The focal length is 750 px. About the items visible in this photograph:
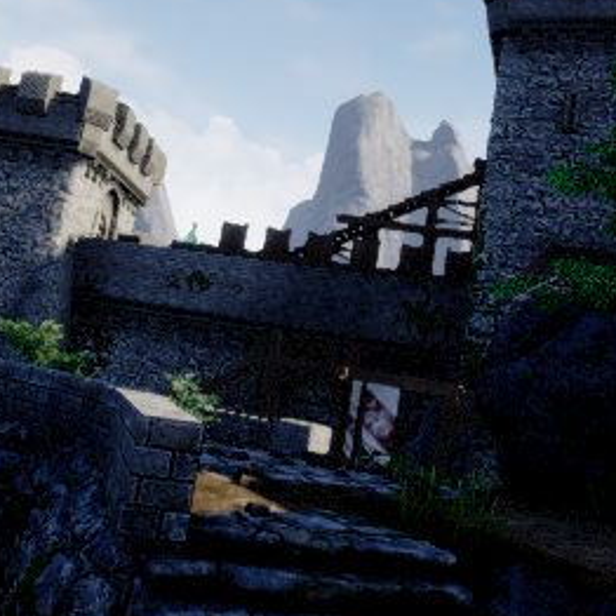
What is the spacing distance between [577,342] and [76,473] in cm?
568

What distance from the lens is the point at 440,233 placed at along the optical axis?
1261 inches

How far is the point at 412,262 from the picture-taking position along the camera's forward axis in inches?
1250

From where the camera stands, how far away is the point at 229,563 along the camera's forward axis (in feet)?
16.5

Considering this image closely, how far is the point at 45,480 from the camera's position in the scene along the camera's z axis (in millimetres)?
7410

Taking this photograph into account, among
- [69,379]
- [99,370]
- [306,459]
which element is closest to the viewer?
[69,379]

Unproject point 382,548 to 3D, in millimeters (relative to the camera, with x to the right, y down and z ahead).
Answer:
(511, 1668, 5540)

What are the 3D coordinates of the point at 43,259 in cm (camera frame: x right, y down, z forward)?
(-1158, -220, 3244)

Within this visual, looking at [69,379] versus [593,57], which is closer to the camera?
[69,379]

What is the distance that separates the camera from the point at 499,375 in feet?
31.4

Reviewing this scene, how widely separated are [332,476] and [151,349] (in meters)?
25.5

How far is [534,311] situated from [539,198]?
18.6 meters

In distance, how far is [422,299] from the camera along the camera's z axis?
30516 millimetres

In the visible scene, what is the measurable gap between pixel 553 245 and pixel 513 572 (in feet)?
75.7

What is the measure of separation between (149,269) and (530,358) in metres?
25.8

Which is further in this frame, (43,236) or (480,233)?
(43,236)

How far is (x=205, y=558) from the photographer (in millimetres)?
5000

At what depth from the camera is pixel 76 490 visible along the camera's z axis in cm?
667

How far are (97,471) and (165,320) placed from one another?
1027 inches

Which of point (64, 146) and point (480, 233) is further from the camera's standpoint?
point (64, 146)

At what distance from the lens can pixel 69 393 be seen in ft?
26.2

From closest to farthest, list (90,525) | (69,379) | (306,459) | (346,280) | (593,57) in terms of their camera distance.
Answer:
(90,525) < (69,379) < (306,459) < (593,57) < (346,280)

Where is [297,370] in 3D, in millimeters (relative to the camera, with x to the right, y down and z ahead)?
(-434, 2179, 28158)
